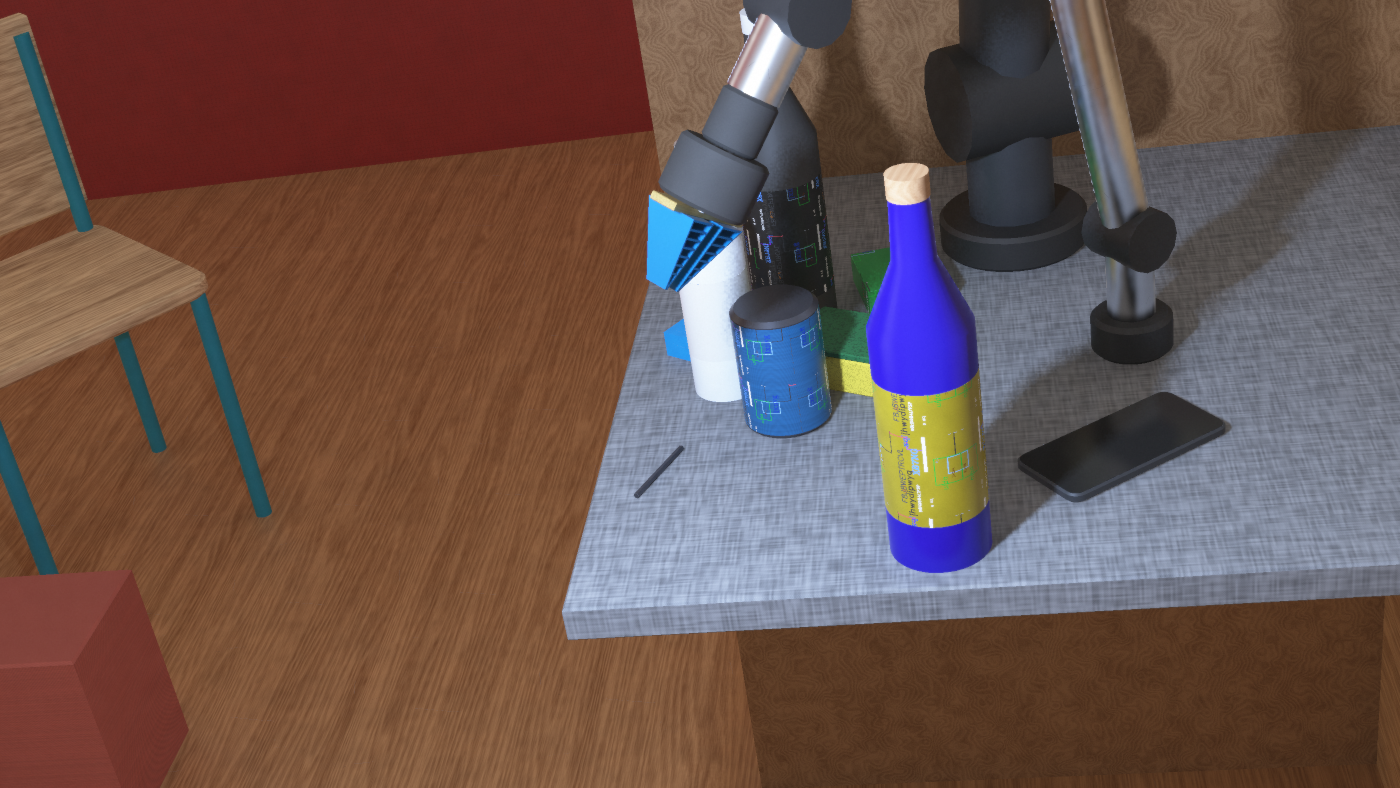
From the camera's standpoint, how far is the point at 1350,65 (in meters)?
1.88

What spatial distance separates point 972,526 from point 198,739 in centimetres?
171.1

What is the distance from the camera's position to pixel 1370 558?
1.29 m

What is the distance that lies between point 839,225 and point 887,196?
2.144ft

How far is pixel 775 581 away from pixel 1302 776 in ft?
4.06

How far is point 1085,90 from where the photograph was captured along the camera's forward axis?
1.45 meters

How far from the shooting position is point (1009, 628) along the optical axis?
7.483 ft

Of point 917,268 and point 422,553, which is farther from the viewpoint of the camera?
point 422,553

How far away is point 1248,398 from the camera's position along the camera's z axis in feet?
4.91

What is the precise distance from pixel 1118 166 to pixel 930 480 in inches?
13.49

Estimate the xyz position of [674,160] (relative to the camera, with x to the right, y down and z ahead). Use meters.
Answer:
(-0.018, -0.162, 1.285)

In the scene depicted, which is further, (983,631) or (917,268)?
(983,631)

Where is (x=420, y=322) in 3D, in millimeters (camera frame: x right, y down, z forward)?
(-575, -147, 3816)

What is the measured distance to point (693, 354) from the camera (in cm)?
160.5

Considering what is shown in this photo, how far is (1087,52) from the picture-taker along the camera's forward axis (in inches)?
56.06

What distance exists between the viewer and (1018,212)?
5.725ft

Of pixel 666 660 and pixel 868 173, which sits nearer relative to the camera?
pixel 868 173

